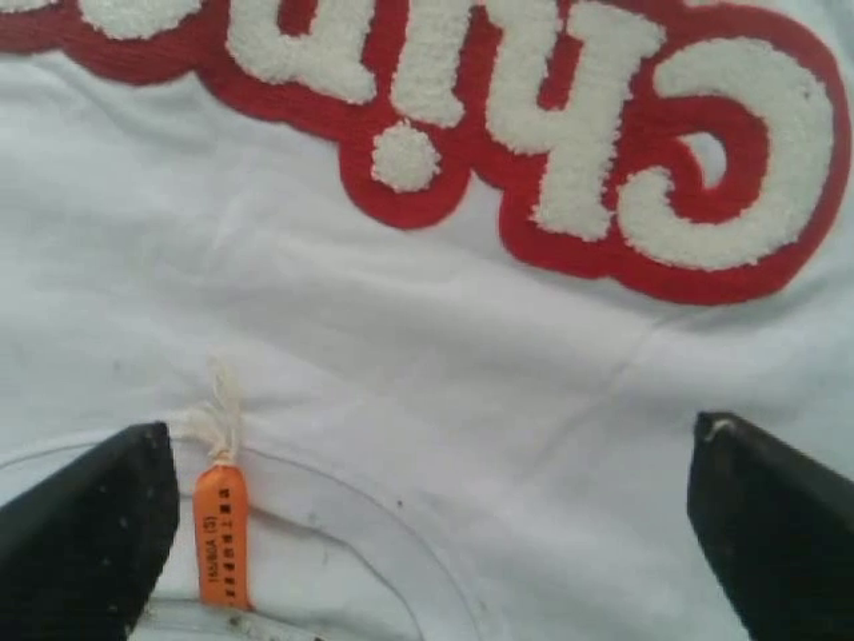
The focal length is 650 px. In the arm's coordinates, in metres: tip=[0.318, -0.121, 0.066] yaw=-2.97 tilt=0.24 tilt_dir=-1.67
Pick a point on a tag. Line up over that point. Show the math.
Tag: at (223, 534)
Going straight down, the gripper lands at: (412, 365)
Error right in the picture: about -0.053 m
Error up in the picture: about -0.044 m
Picture right, in the arm's axes = (cos(yaw), sin(yaw)) = (cos(-2.97), sin(-2.97)) = (-0.985, -0.171)
Picture up, in the arm's axes = (-sin(yaw), cos(yaw)) = (0.171, -0.985)
Move = error right * picture right + error up * picture up = -0.053 * (-0.985, -0.171) + (-0.044) * (0.171, -0.985) = (0.045, 0.052) m
New position = tip + move = (0.318, -0.121) + (0.045, 0.052) = (0.363, -0.069) m
Distance to move = sqrt(0.045^2 + 0.052^2) = 0.069 m
Lined up to begin with (within 0.02 m)? 0.069 >= 0.02, so no
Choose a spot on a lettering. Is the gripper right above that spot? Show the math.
Lettering: at (561, 120)
Going straight down, the gripper lands at: (412, 365)
Error right in the picture: about 0.042 m
Error up in the picture: about 0.071 m
Picture right, in the arm's axes = (cos(yaw), sin(yaw)) = (cos(-2.97), sin(-2.97)) = (-0.985, -0.171)
Picture up, in the arm's axes = (-sin(yaw), cos(yaw)) = (0.171, -0.985)
Move = error right * picture right + error up * picture up = 0.042 * (-0.985, -0.171) + 0.071 * (0.171, -0.985) = (-0.029, -0.077) m
New position = tip + move = (0.318, -0.121) + (-0.029, -0.077) = (0.289, -0.198) m
Distance to move = sqrt((-0.029)^2 + (-0.077)^2) = 0.082 m
Lined up (within 0.02 m)? 0.082 >= 0.02, so no
